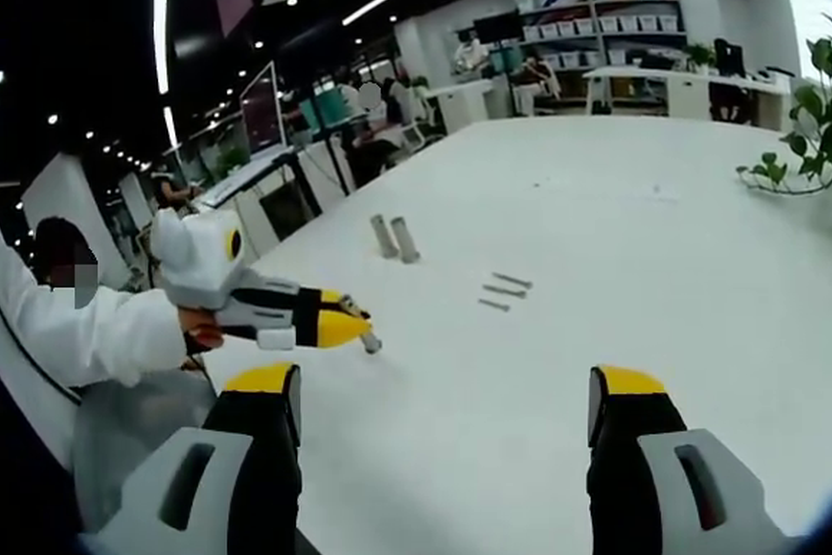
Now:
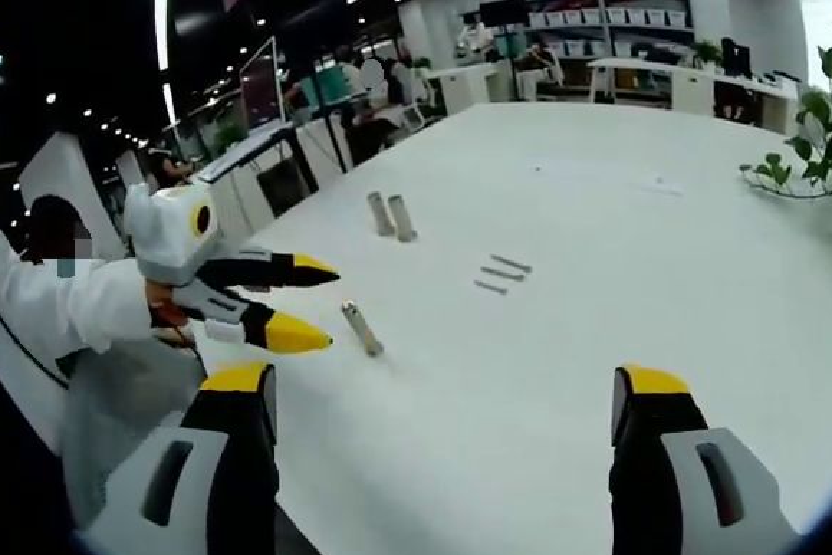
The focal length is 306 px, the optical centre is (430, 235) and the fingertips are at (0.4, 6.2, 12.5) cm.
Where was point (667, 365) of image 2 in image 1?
[645, 367]
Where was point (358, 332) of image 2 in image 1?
[369, 351]
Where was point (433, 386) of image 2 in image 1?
[440, 402]
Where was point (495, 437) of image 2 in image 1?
[498, 450]
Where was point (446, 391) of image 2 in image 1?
[452, 407]
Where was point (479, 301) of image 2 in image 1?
[482, 319]
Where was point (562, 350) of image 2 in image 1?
[562, 362]
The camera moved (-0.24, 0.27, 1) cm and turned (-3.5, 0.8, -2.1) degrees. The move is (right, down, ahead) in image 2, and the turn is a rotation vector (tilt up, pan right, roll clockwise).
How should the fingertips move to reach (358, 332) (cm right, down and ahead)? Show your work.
Match in image 1: (369, 351)
Lens distortion: small
Corrected for the turn = (369, 351) rotated by (3.5, -0.8, 2.1) degrees = (362, 328)
Shift in x = 362 - 358 = 4 px, too small to triangulate
Estimated depth ≈ 25.6 cm
Right of the camera ≈ -6.3 cm
Down from the camera ≈ 8.6 cm
Offset = (right, down, depth) - fingertips = (-6.3, 8.6, 25.6) - (0.4, 6.2, 12.5) = (-6.7, 2.4, 13.1) cm
Between the fingers? no
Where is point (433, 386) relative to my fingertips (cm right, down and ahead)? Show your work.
Match in image 1: (440, 402)
Lens distortion: too large to triangulate
Estimated depth ≈ 23.2 cm
Right of the camera ≈ 0.3 cm
Down from the camera ≈ 12.4 cm
Offset = (right, down, depth) - fingertips = (0.3, 12.4, 23.2) - (0.4, 6.2, 12.5) = (-0.1, 6.2, 10.7) cm
Between the fingers? no
